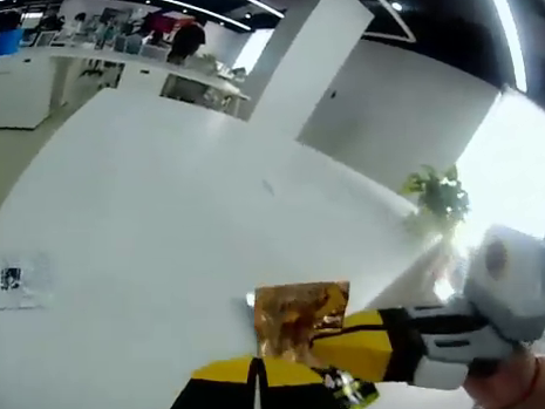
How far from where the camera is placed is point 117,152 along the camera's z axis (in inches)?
15.19

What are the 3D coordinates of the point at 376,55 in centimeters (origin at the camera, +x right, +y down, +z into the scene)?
(147.0, -215.3, 283.2)

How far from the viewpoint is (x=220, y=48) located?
408.8 cm

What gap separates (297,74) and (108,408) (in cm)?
292.2

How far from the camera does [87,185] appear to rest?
27.5cm

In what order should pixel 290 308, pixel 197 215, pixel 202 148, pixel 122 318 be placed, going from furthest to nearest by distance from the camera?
pixel 202 148 > pixel 197 215 > pixel 122 318 > pixel 290 308

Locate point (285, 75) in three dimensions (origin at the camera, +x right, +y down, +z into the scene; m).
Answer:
(0.156, -1.425, 2.468)

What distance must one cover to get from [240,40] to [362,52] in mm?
2410

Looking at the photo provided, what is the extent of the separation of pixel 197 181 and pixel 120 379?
384 millimetres

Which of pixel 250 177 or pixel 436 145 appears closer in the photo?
pixel 250 177

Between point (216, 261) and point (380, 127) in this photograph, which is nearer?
point (216, 261)

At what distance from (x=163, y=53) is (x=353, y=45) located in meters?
2.481

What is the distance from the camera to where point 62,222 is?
20.6 centimetres

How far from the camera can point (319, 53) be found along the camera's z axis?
7.946ft

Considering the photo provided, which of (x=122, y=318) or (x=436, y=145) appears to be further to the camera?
(x=436, y=145)

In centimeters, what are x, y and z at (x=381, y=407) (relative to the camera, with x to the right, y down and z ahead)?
(16.2, 27.5, 23.7)

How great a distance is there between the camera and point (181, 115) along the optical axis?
813mm

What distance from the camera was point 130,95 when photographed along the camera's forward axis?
0.721 meters

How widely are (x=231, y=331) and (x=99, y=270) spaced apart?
0.154 m

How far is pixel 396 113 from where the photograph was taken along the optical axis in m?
2.542

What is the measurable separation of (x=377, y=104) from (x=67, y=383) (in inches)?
131.27

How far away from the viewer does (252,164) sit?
2.510 ft

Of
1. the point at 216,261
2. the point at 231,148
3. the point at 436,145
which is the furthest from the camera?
the point at 436,145
